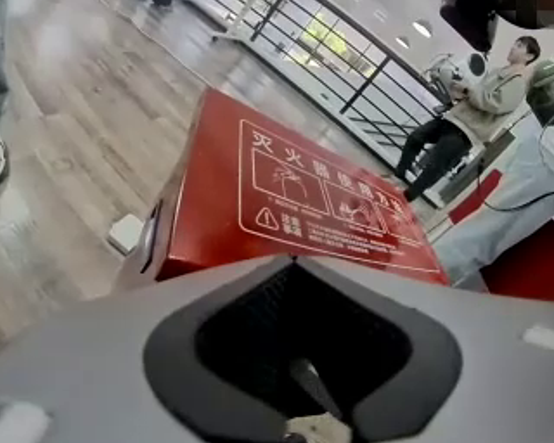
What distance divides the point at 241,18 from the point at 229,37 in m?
0.247

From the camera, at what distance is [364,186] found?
12.76 inches

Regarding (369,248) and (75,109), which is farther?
(75,109)

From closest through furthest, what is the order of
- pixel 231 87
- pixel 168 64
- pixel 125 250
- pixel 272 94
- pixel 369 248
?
pixel 369 248 < pixel 125 250 < pixel 168 64 < pixel 231 87 < pixel 272 94

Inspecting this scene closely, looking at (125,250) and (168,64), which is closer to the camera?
(125,250)

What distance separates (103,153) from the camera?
741mm

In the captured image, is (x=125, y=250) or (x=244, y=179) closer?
(x=244, y=179)

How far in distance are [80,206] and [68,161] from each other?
159 millimetres

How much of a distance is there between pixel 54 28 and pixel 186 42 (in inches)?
41.82

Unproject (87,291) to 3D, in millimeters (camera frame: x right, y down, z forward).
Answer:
(-411, 180, 538)

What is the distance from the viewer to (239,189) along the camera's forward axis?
188mm

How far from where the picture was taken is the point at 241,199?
185mm

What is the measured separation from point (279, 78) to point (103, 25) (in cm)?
192.5

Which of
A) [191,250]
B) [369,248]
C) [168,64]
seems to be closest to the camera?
[191,250]

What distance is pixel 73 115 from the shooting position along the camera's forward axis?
0.722 meters

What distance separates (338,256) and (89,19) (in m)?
1.802

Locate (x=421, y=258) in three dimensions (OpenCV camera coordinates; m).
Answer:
(0.171, 0.053, 0.303)

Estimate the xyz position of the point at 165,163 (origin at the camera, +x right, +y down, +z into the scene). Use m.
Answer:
(-0.407, -0.192, 0.900)

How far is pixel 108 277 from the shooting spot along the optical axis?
585 millimetres

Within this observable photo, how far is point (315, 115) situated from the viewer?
8.222 feet

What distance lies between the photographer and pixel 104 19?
1.126 m

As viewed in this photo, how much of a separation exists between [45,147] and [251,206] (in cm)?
79.5

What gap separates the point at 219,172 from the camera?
185 millimetres
